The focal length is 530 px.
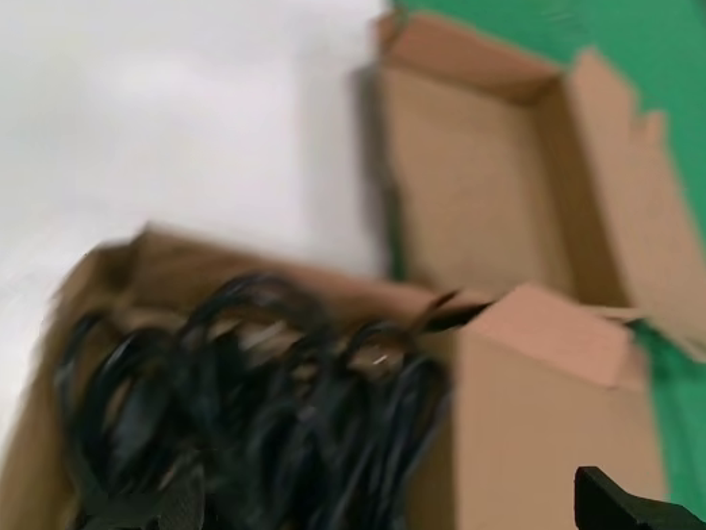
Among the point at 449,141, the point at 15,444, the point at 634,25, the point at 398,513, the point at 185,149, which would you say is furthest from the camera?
the point at 634,25

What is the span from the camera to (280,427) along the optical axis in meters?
0.255

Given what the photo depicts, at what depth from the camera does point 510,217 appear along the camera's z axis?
461 mm

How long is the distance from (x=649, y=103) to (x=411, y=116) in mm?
396

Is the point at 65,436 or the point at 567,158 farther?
the point at 567,158

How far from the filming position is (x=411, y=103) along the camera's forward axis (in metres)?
0.455

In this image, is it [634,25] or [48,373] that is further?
[634,25]

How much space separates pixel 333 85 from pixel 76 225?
230mm

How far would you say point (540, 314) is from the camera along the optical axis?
1.179 feet

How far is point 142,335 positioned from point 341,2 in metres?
0.359

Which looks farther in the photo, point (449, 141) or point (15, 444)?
point (449, 141)

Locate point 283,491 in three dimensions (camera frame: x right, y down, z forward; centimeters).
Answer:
(-3.2, 10.5, 24.4)

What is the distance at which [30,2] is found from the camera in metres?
0.348

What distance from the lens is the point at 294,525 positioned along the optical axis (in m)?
0.251

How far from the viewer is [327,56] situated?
0.445 m

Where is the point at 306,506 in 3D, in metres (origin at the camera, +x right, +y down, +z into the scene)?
(-0.022, 0.115, 0.253)

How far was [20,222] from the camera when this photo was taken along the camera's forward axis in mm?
294

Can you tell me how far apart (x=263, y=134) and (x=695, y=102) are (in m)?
0.646

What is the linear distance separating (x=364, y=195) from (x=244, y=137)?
3.86 inches

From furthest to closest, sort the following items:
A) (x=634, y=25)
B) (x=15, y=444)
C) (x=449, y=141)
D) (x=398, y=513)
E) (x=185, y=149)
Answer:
(x=634, y=25) → (x=449, y=141) → (x=185, y=149) → (x=398, y=513) → (x=15, y=444)

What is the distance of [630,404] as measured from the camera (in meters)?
0.430

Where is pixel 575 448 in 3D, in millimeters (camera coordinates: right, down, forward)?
(160, 132, 382)

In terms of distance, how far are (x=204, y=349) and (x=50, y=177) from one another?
145 millimetres
